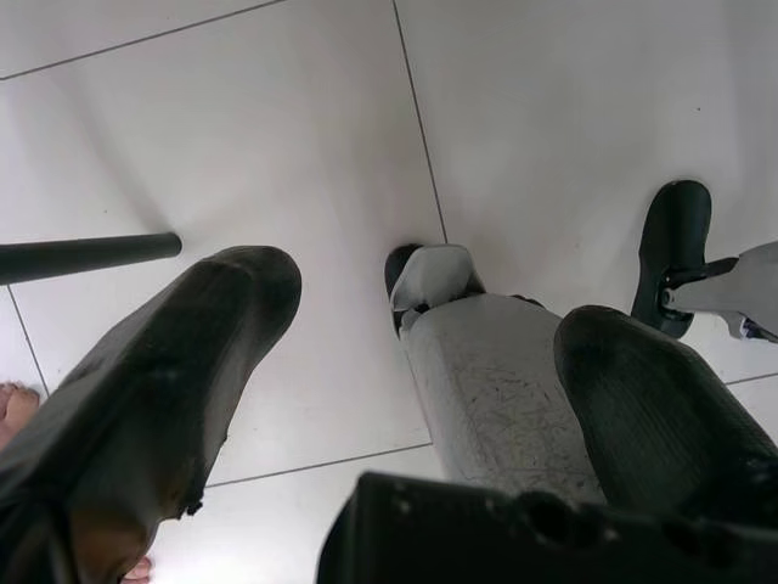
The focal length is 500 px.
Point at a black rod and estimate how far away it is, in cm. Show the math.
Location: (85, 257)
Opposite edges: (88, 238), (91, 270)
Size in pixels = √((91 − 88)² + (270 − 238)²) = 32 px
Physical size ≈ 2.9 cm
Distance = focal length × physical size ÷ size in pixels = 500 × 2.9 ÷ 32 = 45.3 cm
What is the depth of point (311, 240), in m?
0.590
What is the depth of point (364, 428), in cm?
62.6
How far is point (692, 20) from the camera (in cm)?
53.6
